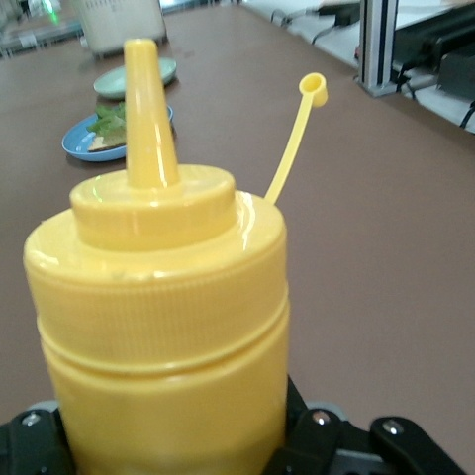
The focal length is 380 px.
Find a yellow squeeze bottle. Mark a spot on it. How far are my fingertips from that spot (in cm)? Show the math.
Where the fingertips would meet: at (198, 378), depth: about 16.4 cm
Yellow squeeze bottle: at (158, 284), depth: about 6.7 cm
Ahead = object depth - fingertip depth = 6.7 - 16.4 = -9.7 cm
Right of the fingertips: about -0.1 cm
Down from the fingertips: about -5.2 cm
Straight-line distance = sqrt(ahead^2 + right^2 + down^2) = sqrt((-9.7)^2 + (-0.1)^2 + (-5.2)^2) = 11.0 cm
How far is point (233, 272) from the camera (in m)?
0.070
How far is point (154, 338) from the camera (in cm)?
7.0
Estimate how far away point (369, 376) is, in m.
0.271
